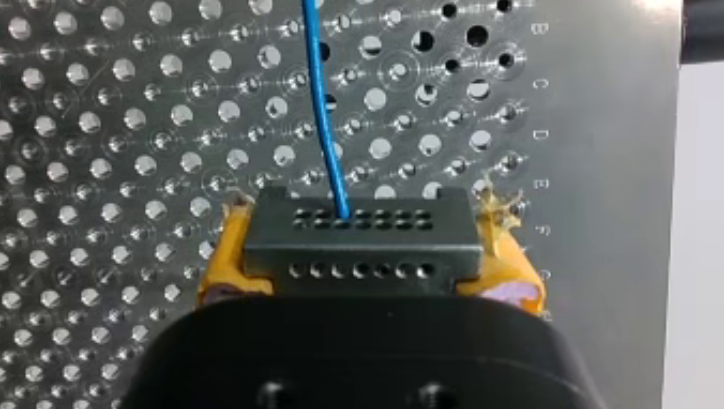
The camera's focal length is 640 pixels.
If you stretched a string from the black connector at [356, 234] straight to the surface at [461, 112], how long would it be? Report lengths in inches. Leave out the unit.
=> 5.7
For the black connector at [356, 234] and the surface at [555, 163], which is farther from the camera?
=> surface at [555, 163]
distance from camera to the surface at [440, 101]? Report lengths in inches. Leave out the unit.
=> 9.9
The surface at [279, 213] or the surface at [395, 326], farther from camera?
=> surface at [279, 213]
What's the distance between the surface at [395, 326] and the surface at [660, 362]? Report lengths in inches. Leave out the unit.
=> 9.4
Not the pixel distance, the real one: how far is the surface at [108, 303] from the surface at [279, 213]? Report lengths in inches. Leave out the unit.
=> 8.1
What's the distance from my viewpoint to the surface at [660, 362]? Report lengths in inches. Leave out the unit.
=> 11.1
